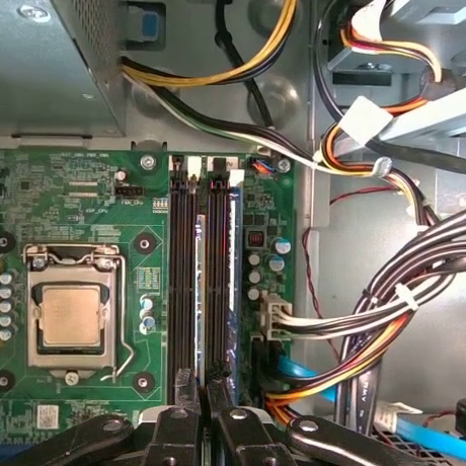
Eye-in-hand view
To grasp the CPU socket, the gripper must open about 1.8 inches.
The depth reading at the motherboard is 8.4 inches.
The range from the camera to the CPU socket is 8.3 inches.
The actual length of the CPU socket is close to 2.6 inches.
